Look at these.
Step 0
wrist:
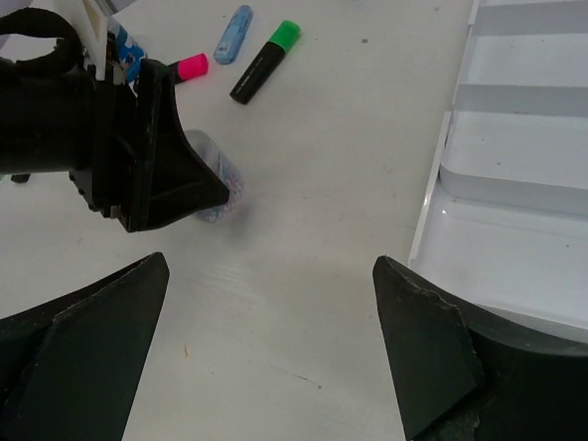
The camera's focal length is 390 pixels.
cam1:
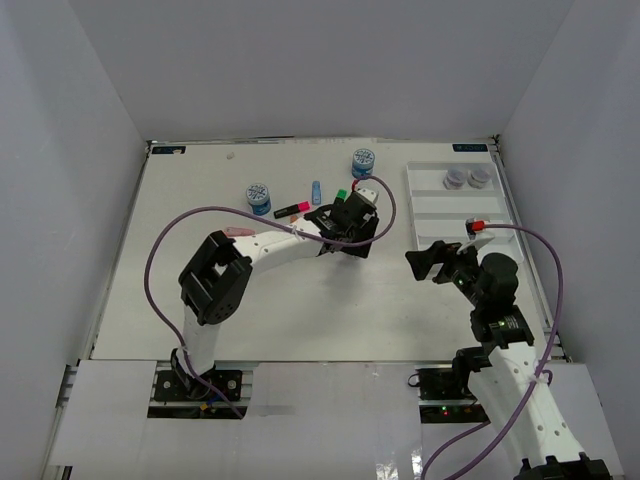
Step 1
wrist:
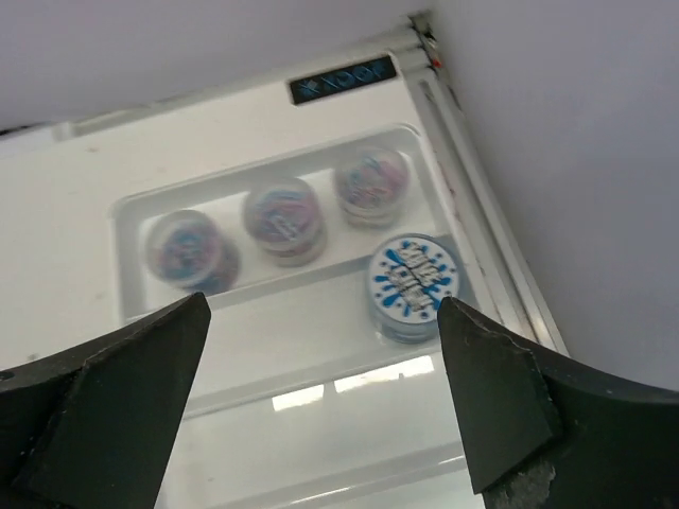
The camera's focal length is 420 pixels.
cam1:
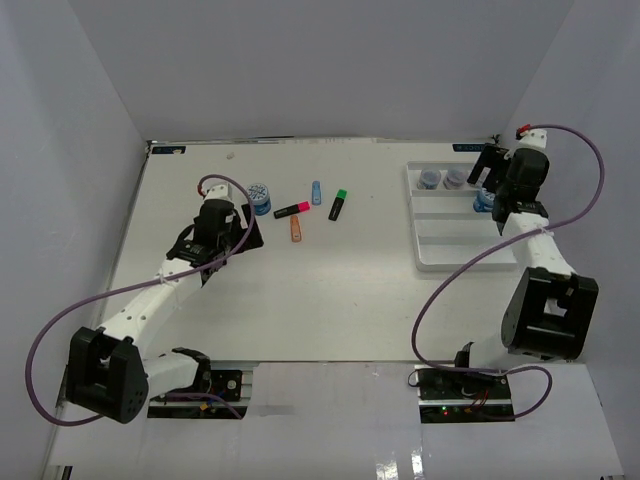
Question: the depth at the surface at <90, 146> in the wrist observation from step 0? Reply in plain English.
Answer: Looks like 0.212 meters.

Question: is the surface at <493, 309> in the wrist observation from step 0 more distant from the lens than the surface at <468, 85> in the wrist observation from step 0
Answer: No

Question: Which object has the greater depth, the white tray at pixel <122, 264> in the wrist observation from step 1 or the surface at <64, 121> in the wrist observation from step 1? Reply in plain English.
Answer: I'd go with the surface at <64, 121> in the wrist observation from step 1.

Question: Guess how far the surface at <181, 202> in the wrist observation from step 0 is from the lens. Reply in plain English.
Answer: Maybe 0.265 meters.

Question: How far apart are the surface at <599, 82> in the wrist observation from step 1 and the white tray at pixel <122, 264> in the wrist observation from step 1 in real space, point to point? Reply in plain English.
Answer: It's about 0.361 meters.

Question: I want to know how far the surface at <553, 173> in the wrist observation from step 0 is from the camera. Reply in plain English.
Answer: About 0.278 meters from the camera.

